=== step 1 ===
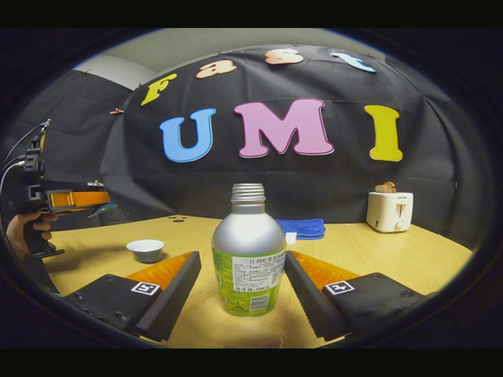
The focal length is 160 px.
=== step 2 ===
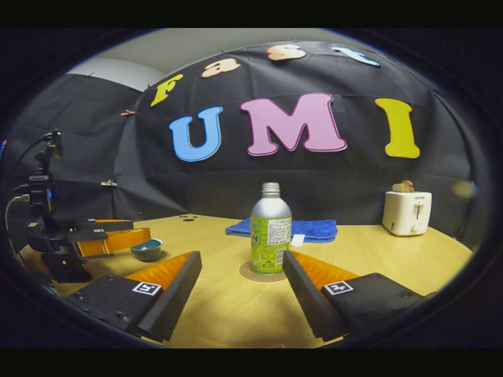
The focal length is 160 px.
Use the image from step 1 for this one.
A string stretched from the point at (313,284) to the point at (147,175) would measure 84 cm.
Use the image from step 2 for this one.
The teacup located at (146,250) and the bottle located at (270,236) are 25 cm apart.
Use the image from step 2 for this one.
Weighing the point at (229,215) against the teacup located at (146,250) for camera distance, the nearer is the teacup located at (146,250).
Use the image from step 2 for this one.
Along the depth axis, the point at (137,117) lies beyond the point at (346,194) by 10 cm.
